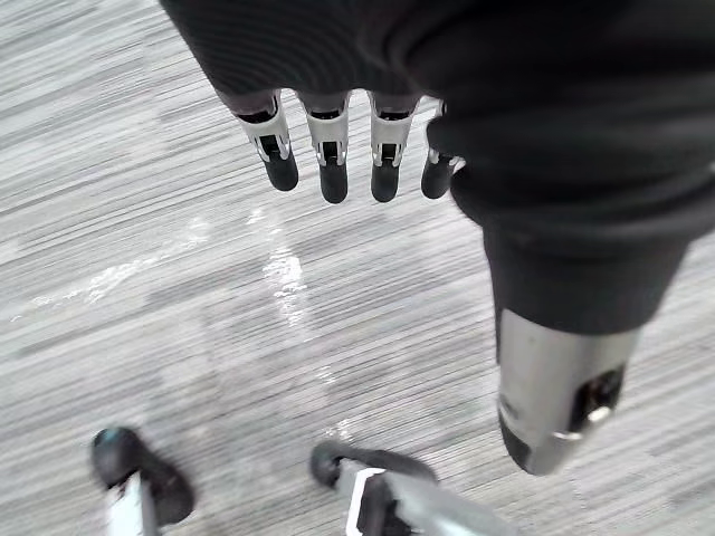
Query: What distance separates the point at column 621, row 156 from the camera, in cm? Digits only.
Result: 5.6
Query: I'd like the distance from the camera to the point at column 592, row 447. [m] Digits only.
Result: 0.473
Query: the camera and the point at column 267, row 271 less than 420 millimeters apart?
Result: no
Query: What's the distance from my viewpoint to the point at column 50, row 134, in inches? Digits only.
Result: 23.5
